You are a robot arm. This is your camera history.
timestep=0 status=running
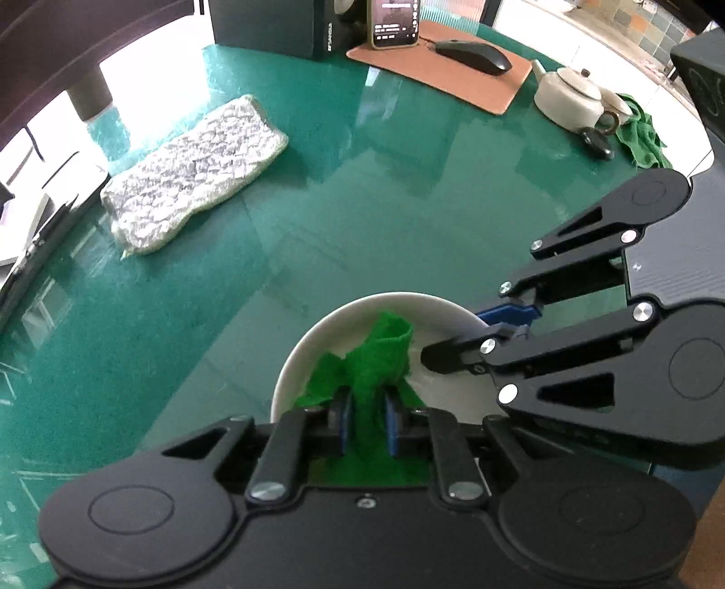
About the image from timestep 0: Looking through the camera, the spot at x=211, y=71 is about 12.3 inches away.
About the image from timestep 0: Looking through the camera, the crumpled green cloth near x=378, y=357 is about 5.4 inches away.
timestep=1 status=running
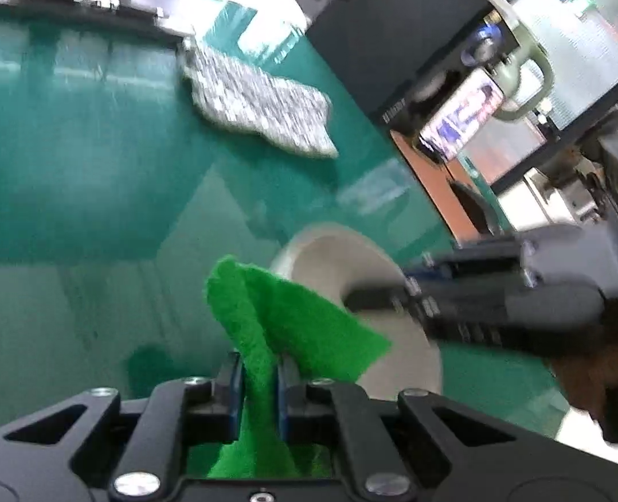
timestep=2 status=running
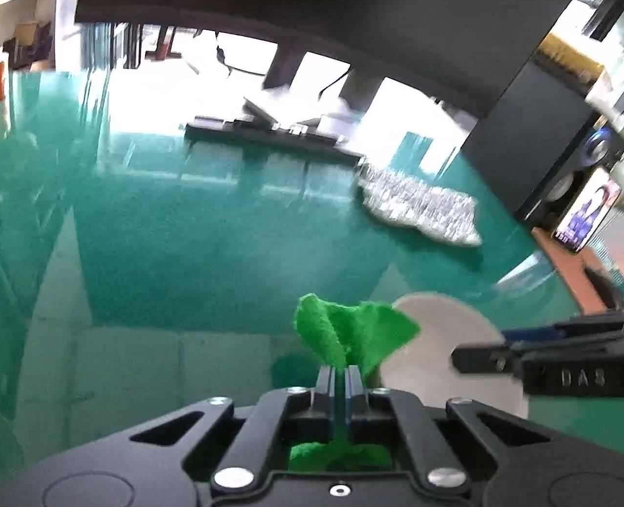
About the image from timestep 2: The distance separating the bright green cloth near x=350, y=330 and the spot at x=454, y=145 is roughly 24.1 inches.
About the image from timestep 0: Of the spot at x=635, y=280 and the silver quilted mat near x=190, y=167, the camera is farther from the silver quilted mat near x=190, y=167.
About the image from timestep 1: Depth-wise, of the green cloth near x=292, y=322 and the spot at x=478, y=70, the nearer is the green cloth near x=292, y=322.
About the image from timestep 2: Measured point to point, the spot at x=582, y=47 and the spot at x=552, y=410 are 21.2 inches apart.
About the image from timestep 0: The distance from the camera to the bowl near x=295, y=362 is 5.3 inches.
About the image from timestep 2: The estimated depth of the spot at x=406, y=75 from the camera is 15.6 inches.
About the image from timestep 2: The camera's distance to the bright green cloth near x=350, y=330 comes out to 6.6 inches.
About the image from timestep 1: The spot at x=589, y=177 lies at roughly 64.6 inches from the camera.
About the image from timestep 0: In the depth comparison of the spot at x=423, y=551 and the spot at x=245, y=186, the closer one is the spot at x=423, y=551.
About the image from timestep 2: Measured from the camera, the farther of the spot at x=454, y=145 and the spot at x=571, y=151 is the spot at x=454, y=145.
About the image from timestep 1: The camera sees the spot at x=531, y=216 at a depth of 61.3 inches.
